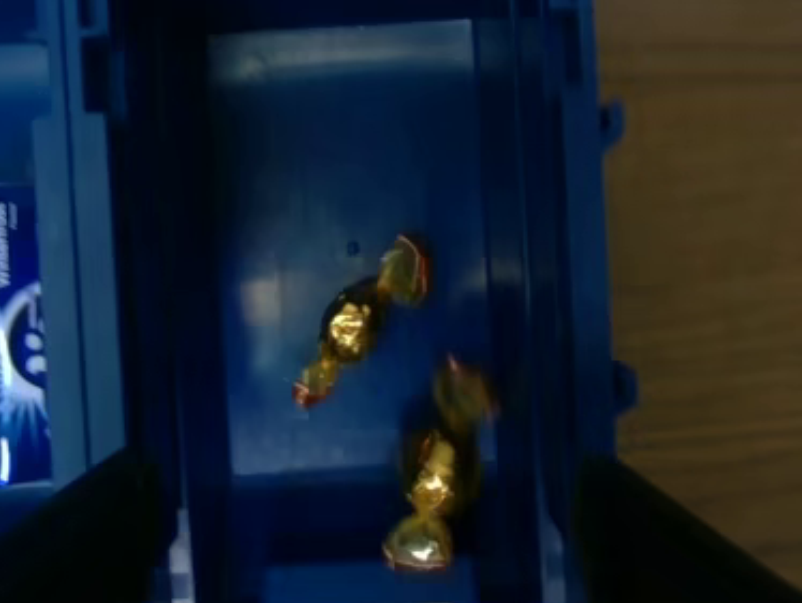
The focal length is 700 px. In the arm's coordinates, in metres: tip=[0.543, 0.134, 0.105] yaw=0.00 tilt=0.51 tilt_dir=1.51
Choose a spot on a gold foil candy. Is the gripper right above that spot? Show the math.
Gold foil candy: at (417, 550)
Spot straight below the gripper: (365, 348)
Gap right in the image ≈ 0.014 m
Gap up in the image ≈ -0.051 m
Image right, in the arm's axes = (cos(yaw), sin(yaw)) = (cos(0.00), sin(0.00)) = (1.000, 0.000)
Image up, in the arm's axes = (-sin(yaw), cos(yaw)) = (0.000, 1.000)
Move = gap right * image right + gap up * image up = 0.014 * (1.000, 0.000) + (-0.051) * (0.000, 1.000) = (0.014, -0.051) m
Target = tip + move = (0.543, 0.134) + (0.014, -0.051) = (0.557, 0.083) m
Distance to move = sqrt(0.014^2 + (-0.051)^2) = 0.053 m
Lined up (within 0.02 m)? 0.053 >= 0.02, so no
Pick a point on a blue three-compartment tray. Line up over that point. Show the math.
Blue three-compartment tray: at (260, 50)
Spot straight below the gripper: (365, 348)
Gap right in the image ≈ -0.033 m
Gap up in the image ≈ 0.086 m
Image right, in the arm's axes = (cos(yaw), sin(yaw)) = (cos(0.00), sin(0.00)) = (1.000, 0.000)
Image up, in the arm's axes = (-sin(yaw), cos(yaw)) = (0.000, 1.000)
Move = gap right * image right + gap up * image up = -0.033 * (1.000, 0.000) + 0.086 * (0.000, 1.000) = (-0.033, 0.086) m
Target = tip + move = (0.543, 0.134) + (-0.033, 0.086) = (0.510, 0.220) m
Distance to move = sqrt((-0.033)^2 + 0.086^2) = 0.092 m
Lined up to begin with (within 0.02 m)? 0.092 >= 0.02, so no
